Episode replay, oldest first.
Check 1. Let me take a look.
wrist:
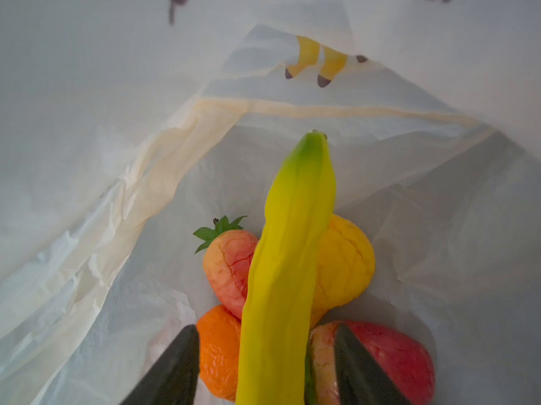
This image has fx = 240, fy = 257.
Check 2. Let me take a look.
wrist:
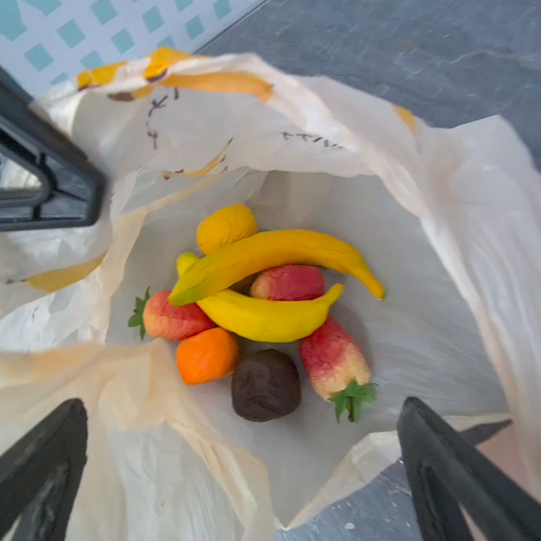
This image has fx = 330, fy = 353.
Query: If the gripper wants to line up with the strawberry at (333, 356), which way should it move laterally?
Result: right
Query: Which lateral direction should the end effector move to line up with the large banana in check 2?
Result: right
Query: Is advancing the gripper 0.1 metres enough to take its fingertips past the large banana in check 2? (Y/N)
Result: N
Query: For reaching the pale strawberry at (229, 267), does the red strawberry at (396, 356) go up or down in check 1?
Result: up
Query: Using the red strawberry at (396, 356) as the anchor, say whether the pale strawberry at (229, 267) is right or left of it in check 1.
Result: left
